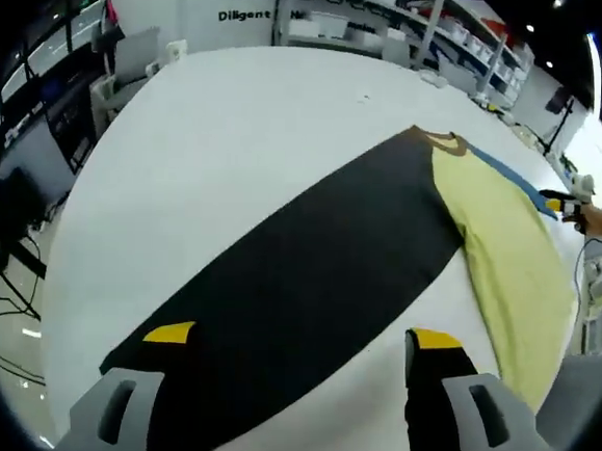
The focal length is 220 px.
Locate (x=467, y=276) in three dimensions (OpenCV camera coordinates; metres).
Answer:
(0.156, 0.047, 0.160)

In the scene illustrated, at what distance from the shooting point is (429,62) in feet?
5.78

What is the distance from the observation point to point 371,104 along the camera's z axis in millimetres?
349

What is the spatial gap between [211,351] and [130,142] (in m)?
0.29

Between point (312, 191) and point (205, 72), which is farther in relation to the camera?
point (205, 72)

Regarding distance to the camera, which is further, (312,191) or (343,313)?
(312,191)

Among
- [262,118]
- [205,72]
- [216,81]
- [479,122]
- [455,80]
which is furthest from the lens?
[455,80]

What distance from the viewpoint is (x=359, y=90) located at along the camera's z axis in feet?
1.28

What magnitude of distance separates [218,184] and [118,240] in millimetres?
109

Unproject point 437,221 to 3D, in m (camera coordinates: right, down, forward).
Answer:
(0.137, -0.005, 0.193)

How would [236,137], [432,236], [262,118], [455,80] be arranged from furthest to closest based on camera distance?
1. [455,80]
2. [262,118]
3. [236,137]
4. [432,236]

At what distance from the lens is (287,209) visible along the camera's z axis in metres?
0.18

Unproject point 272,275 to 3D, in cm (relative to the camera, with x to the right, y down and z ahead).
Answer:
(-1.9, 3.4, 14.6)

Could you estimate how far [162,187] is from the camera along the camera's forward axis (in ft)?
0.60

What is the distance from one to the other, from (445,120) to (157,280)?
60.0 cm

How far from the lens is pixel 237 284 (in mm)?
140

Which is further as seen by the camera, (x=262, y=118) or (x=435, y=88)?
(x=435, y=88)

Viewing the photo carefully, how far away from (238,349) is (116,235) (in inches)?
5.80

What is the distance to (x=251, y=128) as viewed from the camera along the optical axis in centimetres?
24.9

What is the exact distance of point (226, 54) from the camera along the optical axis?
0.54m

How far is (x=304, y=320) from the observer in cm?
13.0

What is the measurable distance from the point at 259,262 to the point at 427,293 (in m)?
0.13

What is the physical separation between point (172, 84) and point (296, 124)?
0.35m
